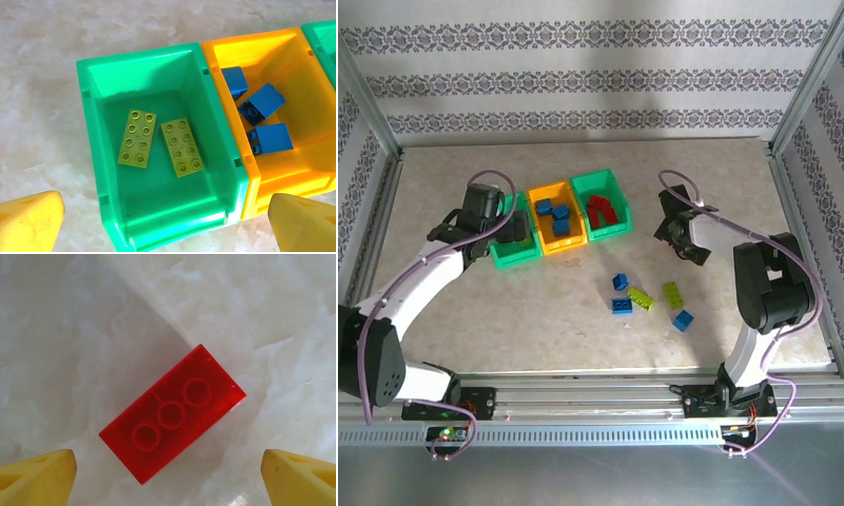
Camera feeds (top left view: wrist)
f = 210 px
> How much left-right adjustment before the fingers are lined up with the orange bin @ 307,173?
right: 16.2cm
